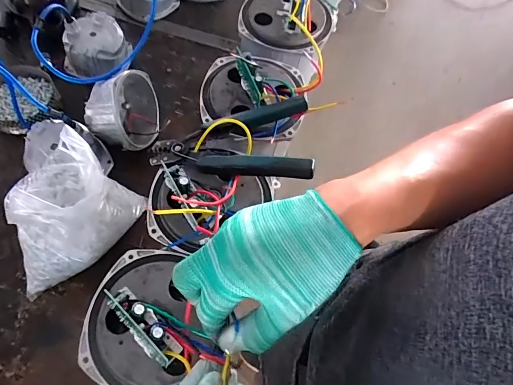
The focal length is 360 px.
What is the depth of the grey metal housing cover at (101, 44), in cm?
74.2
